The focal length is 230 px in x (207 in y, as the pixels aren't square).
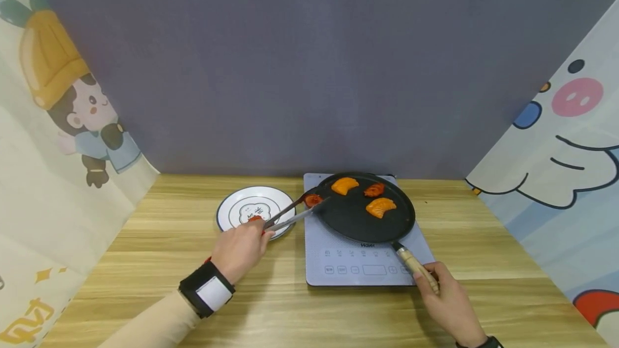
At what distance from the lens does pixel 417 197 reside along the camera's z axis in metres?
0.718

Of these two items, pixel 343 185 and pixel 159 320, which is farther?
pixel 343 185

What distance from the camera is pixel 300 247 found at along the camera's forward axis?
0.543 metres

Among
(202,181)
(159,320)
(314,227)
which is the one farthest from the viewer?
(202,181)

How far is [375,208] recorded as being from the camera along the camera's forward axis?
1.875ft

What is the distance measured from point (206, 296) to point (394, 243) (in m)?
0.367

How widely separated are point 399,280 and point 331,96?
46.0 centimetres

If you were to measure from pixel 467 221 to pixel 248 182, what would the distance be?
0.654 meters

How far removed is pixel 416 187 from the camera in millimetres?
748

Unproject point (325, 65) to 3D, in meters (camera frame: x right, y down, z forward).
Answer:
(0.034, -0.254, 0.485)

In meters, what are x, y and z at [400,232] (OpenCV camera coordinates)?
(0.212, 0.152, 0.541)

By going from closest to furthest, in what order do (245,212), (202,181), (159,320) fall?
(159,320) → (245,212) → (202,181)

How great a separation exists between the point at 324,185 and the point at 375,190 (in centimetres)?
13.8

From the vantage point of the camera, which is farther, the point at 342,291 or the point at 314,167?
the point at 314,167

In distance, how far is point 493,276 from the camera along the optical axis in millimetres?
528

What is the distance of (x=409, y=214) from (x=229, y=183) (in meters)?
0.521

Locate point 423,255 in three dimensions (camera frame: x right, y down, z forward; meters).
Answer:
(0.247, 0.196, 0.501)

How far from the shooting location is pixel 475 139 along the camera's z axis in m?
0.677

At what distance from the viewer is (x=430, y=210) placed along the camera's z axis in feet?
2.227

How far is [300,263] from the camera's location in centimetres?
50.6

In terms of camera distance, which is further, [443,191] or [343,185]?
[443,191]

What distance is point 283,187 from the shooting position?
705mm

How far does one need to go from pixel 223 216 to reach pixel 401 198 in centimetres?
46.3
